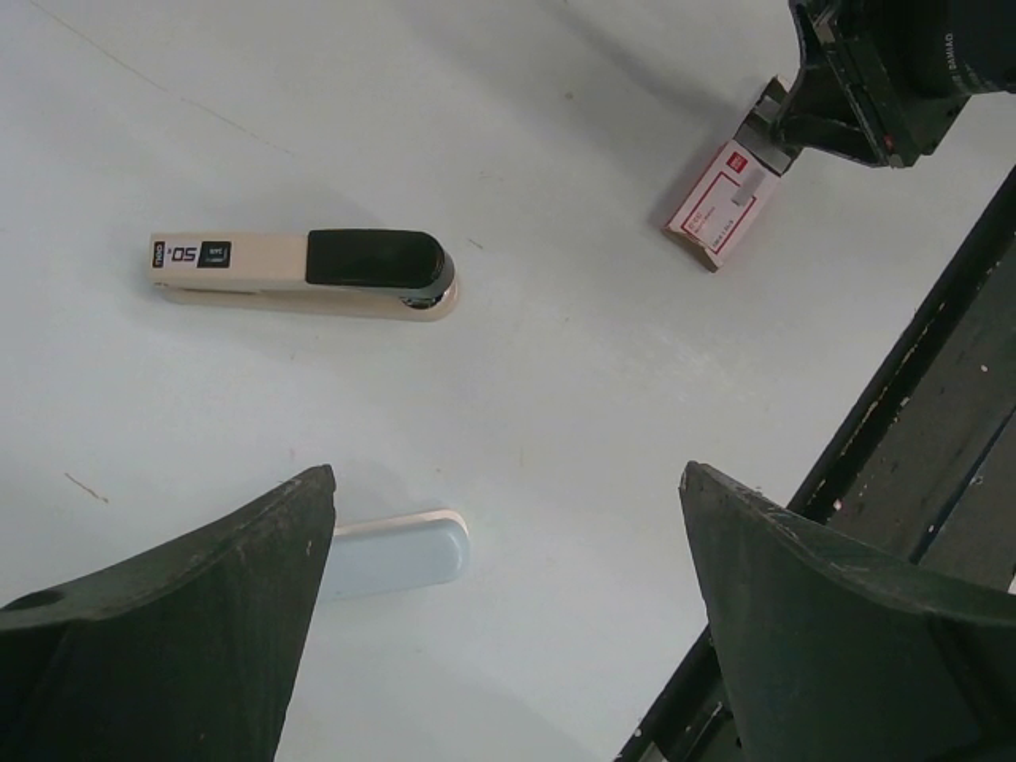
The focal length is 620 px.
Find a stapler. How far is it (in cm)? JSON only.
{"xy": [361, 273], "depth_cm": 28.0}
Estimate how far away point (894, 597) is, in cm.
7.6
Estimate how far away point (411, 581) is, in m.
0.29
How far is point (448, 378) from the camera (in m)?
0.34
